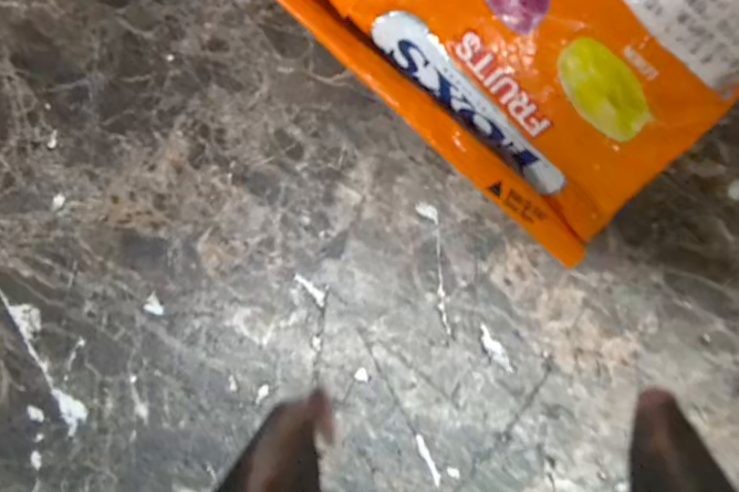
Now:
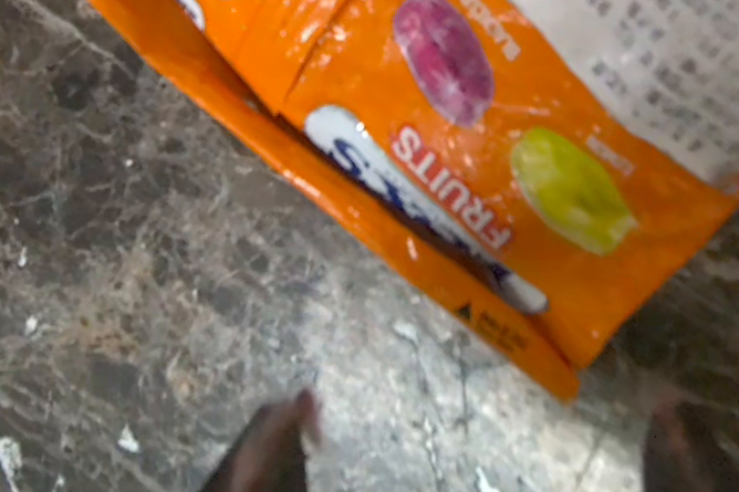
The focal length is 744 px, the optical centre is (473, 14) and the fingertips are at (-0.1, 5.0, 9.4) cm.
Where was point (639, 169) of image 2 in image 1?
[661, 75]
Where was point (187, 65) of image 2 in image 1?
out of view
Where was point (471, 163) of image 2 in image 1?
[523, 64]
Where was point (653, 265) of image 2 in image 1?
[660, 153]
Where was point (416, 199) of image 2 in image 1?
[467, 93]
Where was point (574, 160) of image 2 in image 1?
[610, 66]
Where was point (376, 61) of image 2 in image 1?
out of view
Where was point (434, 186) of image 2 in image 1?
[487, 81]
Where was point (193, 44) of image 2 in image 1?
out of view
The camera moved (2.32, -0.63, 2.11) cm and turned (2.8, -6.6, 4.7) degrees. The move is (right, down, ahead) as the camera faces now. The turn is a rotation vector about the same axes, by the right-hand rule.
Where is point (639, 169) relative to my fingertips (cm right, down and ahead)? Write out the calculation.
Same point in image 1: (661, 75)
Lens distortion: small
Corrected for the turn = (661, 75) rotated by (-2.8, 6.6, -4.7) degrees = (763, 95)
Shift in x = 763 − 639 = 124 px
Pixels from centre = 763 − 473 = 290 px
Depth = (focal length × move right − pixels from centre × move ahead) ÷ shift = (744 × 2.32 − 290 × 2.11) ÷ 124 = (1726.08 − 611.9) ÷ 124 = 1114.18 ÷ 124 = 9.0 cm
Right of the camera = (x − centre x) × depth ÷ focal length = (639 − 473) × 9.0 ÷ 744 = 2.0 cm
Down from the camera = (y − centre y) × depth ÷ focal length = (169 − 14) × 9.0 ÷ 744 = 1.9 cm
From the fingertips = (right, down, depth) − fingertips = (2.0, 1.9, 9.0) − (-0.1, 5.0, 9.4) = (2.1, -3.1, -0.4) cm
Between the fingers? no
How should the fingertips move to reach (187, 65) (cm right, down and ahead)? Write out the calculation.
Same point in image 1: out of view, so can't triangulate
Estimated depth ≈ 11.5 cm
Right of the camera = (x − centre x) × depth ÷ focal length = (187 − 473) × 11.5 ÷ 744 = -4.4 cm
Down from the camera = (y − centre y) × depth ÷ focal length = (65 − 14) × 11.5 ÷ 744 = 0.8 cm
From the fingertips = (right, down, depth) − fingertips = (-4.4, 0.8, 11.5) − (-0.1, 5.0, 9.4) = (-4.3, -4.2, 2.1) cm
Between the fingers? no
